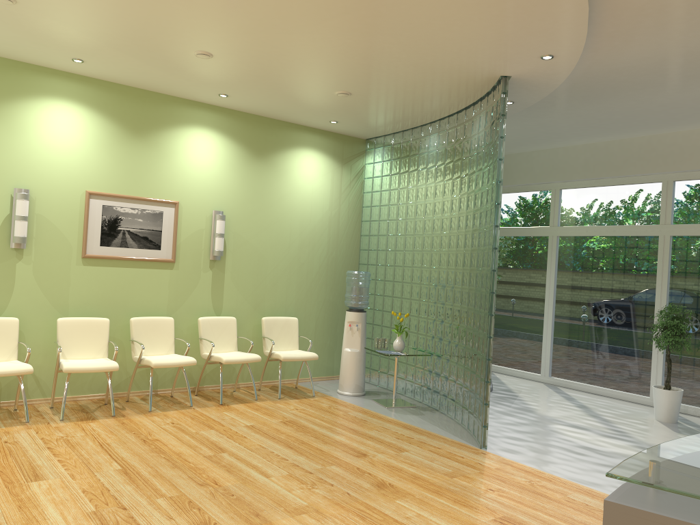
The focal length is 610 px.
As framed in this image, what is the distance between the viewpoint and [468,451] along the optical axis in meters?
5.33

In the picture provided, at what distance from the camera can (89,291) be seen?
6.33 m

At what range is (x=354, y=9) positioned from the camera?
423 cm

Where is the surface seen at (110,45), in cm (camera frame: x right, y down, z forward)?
(-208, -189, 527)

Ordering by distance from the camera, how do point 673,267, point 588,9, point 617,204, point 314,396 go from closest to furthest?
point 588,9, point 314,396, point 673,267, point 617,204

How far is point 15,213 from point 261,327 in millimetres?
3035

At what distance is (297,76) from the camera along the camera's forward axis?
19.1 ft

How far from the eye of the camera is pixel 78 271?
6257 mm

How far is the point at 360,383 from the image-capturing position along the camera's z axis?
735 centimetres

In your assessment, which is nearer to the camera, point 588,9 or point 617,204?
point 588,9

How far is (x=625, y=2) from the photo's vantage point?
4.20 metres

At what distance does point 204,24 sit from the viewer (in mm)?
4662

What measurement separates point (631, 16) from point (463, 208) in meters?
2.54

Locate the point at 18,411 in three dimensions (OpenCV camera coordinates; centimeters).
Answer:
(-314, 141, 574)

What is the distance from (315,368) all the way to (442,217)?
2.72 metres

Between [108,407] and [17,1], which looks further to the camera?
[108,407]

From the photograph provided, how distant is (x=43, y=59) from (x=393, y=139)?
4.16 metres

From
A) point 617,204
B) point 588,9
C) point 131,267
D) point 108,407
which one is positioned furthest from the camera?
point 617,204

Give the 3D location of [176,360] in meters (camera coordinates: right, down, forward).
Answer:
(-1.77, 1.00, 6.19)

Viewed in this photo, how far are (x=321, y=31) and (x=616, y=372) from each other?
20.2 feet

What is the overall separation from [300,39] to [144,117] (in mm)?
2553

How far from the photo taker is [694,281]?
7491mm
